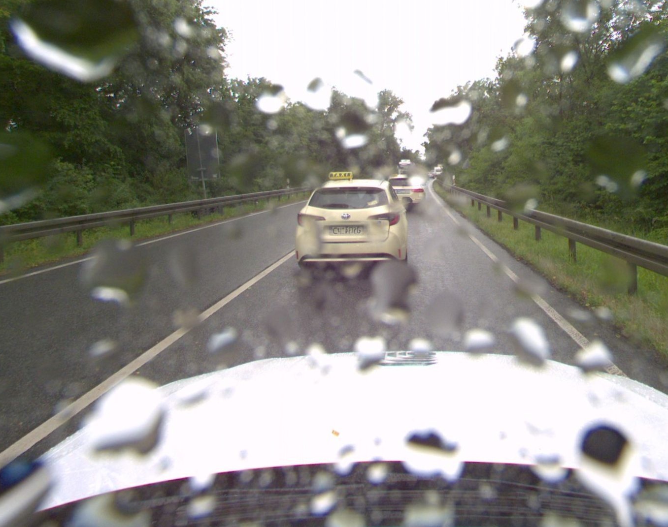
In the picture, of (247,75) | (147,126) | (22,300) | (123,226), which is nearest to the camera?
(22,300)

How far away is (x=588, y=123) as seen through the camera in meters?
18.2

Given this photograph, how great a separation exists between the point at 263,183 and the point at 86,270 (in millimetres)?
22060

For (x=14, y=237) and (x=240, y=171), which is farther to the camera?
(x=240, y=171)

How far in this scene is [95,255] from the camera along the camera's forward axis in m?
10.2

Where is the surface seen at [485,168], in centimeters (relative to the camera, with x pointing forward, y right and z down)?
(2809, 941, -572)

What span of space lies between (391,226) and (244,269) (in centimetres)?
256

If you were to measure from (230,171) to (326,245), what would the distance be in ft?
72.7

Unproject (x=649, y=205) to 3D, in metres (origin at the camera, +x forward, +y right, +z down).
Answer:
(10.95, 7.81, -1.34)

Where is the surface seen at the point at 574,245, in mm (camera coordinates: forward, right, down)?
(7286, 3833, -256)

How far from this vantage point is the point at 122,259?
9.86m

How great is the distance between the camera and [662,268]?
14.4 feet

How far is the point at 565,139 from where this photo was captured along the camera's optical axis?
1827cm

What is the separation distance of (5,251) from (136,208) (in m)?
4.88

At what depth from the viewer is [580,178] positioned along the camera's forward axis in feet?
49.6

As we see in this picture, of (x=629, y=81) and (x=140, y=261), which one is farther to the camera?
(x=629, y=81)

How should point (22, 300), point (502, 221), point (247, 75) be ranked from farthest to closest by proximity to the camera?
point (247, 75) > point (502, 221) > point (22, 300)

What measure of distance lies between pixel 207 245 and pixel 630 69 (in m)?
12.1

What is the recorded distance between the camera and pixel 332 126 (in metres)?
56.1

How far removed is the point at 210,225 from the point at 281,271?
27.7ft

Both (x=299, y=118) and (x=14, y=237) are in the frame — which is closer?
(x=14, y=237)

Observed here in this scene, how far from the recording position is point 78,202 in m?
13.7

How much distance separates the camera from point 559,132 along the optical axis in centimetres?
1815
